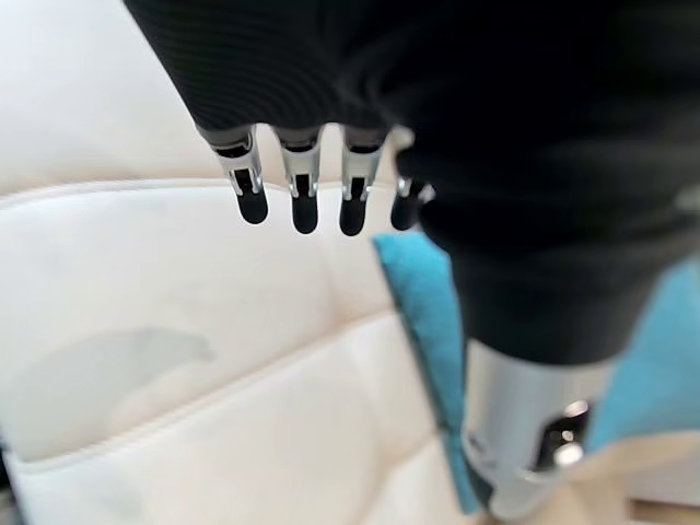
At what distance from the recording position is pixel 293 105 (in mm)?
78

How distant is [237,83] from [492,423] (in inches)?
3.42

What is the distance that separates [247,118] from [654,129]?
8.1cm

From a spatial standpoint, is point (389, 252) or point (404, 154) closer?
point (404, 154)

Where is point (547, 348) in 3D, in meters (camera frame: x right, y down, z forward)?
(0.031, 0.011, 0.056)

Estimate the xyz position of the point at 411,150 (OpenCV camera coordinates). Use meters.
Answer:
(0.010, -0.024, 0.061)

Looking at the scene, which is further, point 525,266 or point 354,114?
point 354,114

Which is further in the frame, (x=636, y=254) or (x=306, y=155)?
(x=306, y=155)

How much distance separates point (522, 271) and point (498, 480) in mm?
48

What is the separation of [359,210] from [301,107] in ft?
0.298

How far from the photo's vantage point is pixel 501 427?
6.7cm

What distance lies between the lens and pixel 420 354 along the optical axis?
1.526 ft

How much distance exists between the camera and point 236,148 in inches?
5.00

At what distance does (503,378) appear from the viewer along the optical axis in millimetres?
62

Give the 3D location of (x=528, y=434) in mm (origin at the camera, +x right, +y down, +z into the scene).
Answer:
(32, 29, 64)

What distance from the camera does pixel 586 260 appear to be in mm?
49

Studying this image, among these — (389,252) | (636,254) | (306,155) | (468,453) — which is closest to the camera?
(636,254)

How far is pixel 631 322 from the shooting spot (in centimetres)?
5.7

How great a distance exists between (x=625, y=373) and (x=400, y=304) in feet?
0.910

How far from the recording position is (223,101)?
0.079 meters

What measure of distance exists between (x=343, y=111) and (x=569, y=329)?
6.4 centimetres

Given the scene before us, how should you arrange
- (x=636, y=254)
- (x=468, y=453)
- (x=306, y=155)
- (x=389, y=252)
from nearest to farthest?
1. (x=636, y=254)
2. (x=468, y=453)
3. (x=306, y=155)
4. (x=389, y=252)

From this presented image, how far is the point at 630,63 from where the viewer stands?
0.128 ft
